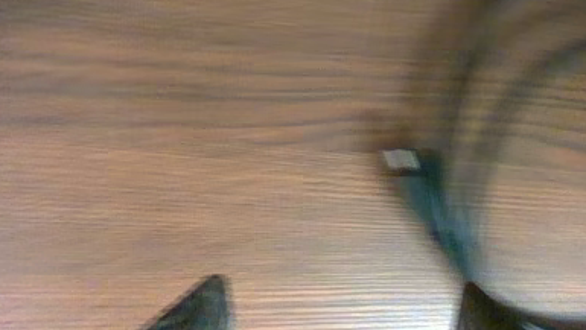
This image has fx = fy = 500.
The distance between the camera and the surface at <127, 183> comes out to 7.3in.
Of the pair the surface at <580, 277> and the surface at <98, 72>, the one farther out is the surface at <580, 277>.
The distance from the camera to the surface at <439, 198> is 8.2in.
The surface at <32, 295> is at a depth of 7.2in.
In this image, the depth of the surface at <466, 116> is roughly 8.2in.
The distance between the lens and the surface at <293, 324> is 7.9in.
